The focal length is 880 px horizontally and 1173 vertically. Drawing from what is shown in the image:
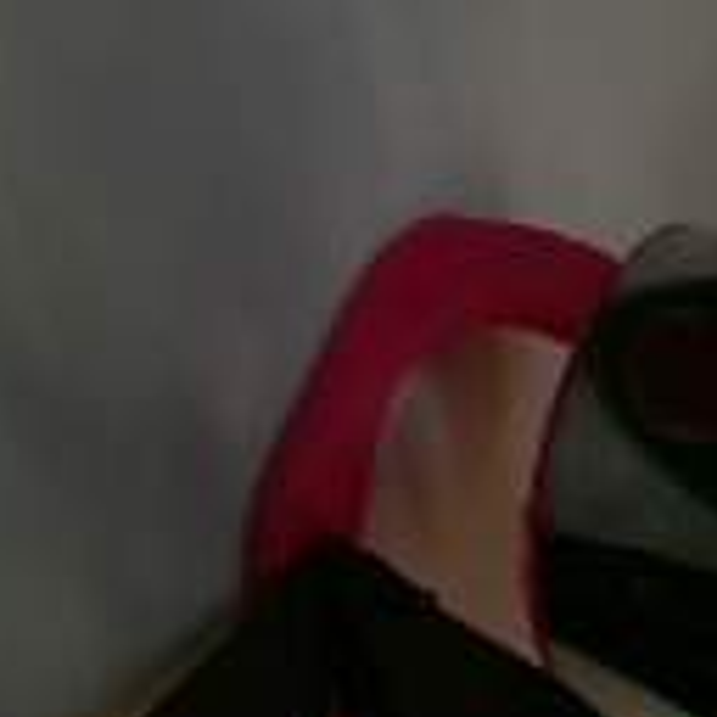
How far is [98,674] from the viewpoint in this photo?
13.0 cm

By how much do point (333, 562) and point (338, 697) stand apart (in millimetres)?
15

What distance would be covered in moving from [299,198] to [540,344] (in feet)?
0.21

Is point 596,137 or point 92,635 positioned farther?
point 596,137

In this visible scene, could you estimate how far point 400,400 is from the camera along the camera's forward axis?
0.539 ft

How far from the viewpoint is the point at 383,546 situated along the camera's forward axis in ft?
0.53

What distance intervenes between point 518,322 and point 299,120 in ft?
0.15

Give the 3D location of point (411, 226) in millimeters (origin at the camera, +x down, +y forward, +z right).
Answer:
(-19, 172, 10)

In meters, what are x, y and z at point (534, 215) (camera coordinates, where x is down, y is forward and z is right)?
(-0.023, 0.201, 0.039)

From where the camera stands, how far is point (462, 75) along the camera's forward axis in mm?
182

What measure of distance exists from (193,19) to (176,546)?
2.45 inches

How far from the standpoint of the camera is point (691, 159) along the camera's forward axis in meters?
0.25

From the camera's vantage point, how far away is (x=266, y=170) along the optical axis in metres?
0.15

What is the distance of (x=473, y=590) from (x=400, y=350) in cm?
4.8

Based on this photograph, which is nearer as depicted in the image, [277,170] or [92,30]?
[92,30]

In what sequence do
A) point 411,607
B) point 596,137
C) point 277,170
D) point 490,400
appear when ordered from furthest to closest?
point 596,137 → point 490,400 → point 277,170 → point 411,607

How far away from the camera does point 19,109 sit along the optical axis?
120mm

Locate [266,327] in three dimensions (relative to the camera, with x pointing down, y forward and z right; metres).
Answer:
(-0.004, 0.150, -0.016)

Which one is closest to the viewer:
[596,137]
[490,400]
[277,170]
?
[277,170]

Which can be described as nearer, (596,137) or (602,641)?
(602,641)

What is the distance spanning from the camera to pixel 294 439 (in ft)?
0.49

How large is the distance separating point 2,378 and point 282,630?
47mm

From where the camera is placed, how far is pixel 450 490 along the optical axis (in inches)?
6.88
